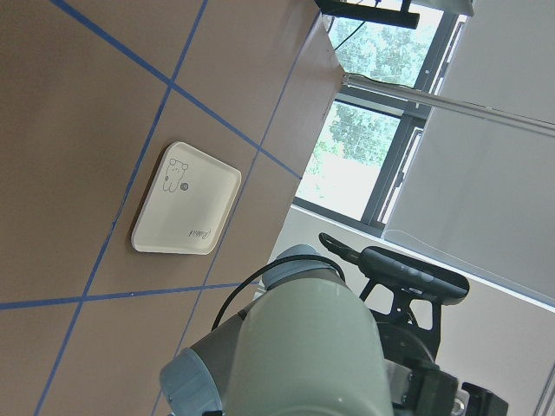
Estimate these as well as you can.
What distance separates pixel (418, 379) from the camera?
Approximately 276 millimetres
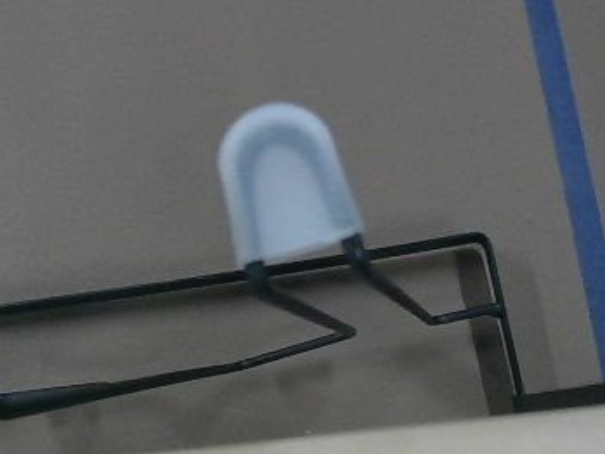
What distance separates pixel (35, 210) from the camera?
Approximately 312 millimetres
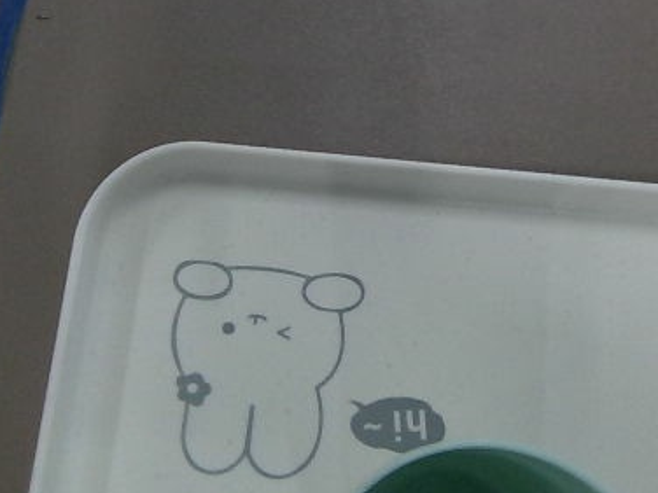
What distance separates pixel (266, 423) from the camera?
Approximately 252 millimetres
